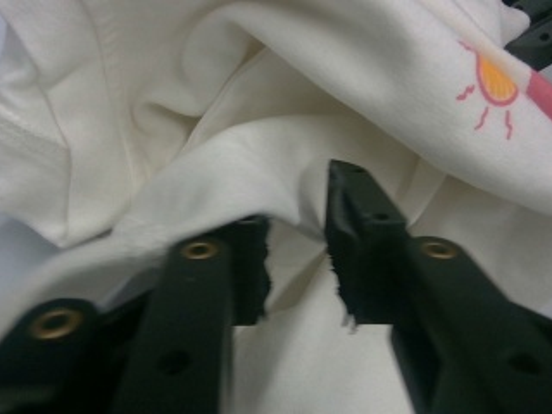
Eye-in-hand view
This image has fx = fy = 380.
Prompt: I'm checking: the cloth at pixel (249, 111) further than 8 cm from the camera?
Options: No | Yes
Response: Yes

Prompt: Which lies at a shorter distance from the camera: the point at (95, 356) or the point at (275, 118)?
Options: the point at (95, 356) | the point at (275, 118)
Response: the point at (95, 356)

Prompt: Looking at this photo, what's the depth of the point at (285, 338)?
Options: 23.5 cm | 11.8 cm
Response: 11.8 cm

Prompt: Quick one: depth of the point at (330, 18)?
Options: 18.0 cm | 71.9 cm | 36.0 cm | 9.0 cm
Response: 9.0 cm

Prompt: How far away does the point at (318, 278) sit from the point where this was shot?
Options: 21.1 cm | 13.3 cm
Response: 13.3 cm

